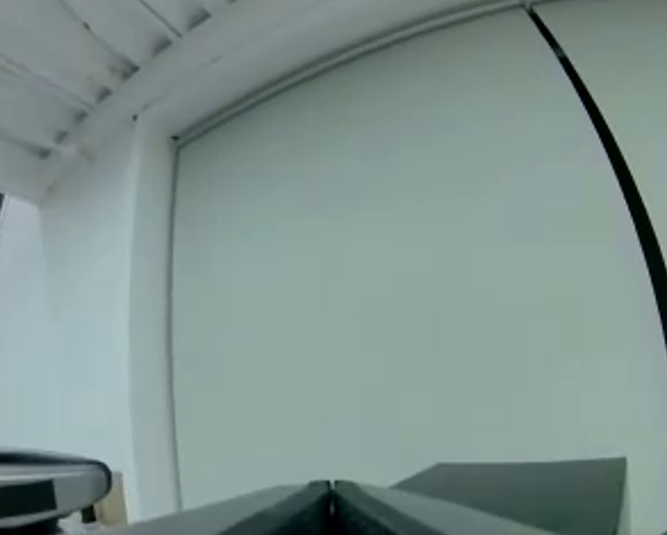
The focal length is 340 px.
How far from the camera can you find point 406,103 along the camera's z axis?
125.2cm

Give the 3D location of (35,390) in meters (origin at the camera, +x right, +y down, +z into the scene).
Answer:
(-1.775, 0.672, 1.570)

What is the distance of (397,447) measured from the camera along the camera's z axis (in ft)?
3.02

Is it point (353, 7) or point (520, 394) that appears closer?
point (520, 394)

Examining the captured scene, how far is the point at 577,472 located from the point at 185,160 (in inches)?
76.37

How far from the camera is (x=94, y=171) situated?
1774mm

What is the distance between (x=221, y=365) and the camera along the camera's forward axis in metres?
1.26

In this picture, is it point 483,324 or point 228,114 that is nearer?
point 483,324

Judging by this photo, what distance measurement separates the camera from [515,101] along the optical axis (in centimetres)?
108.2

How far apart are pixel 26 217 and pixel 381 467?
9.961ft

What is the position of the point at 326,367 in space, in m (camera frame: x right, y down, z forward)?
(-0.022, 0.325, 1.084)

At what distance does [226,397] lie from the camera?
1.21 m

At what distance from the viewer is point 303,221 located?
4.203ft

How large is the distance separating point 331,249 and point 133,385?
3.128 feet

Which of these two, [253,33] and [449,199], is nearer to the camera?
[449,199]

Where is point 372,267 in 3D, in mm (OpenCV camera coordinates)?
(127, -1, 1121)

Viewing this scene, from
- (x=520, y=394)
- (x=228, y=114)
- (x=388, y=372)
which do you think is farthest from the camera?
(x=228, y=114)

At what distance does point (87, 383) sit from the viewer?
1330 millimetres

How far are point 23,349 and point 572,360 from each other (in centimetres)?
282.8

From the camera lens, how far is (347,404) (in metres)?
1.02

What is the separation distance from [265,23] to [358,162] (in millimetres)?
807

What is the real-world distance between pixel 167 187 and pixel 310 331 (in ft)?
3.64

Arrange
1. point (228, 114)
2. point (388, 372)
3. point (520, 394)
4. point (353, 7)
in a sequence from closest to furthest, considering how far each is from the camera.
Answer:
point (520, 394), point (388, 372), point (353, 7), point (228, 114)
